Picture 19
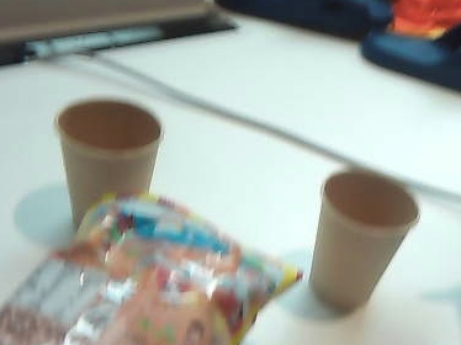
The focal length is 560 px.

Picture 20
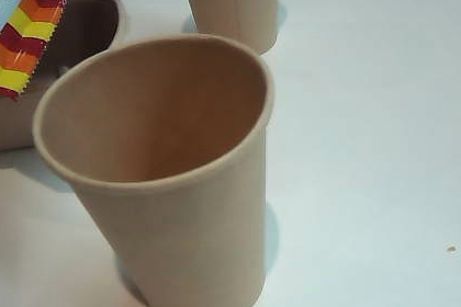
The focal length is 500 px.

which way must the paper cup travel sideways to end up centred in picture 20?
right
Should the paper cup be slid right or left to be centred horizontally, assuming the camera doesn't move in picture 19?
left
